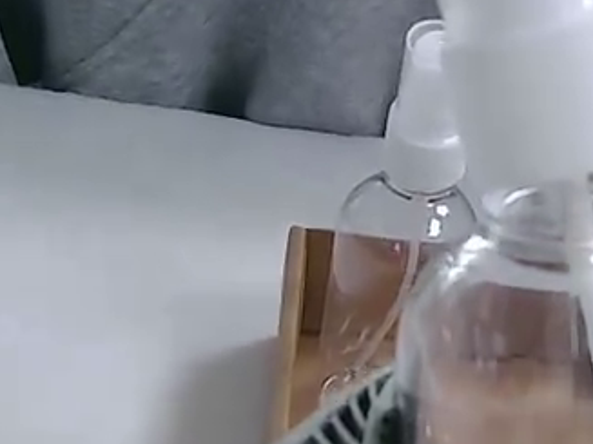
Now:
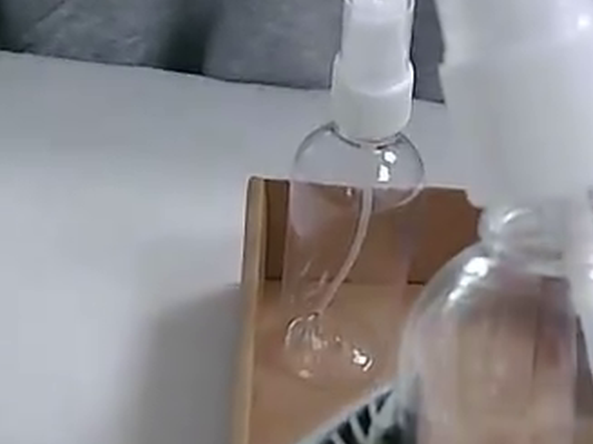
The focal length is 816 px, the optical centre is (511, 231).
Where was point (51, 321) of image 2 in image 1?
[79, 374]
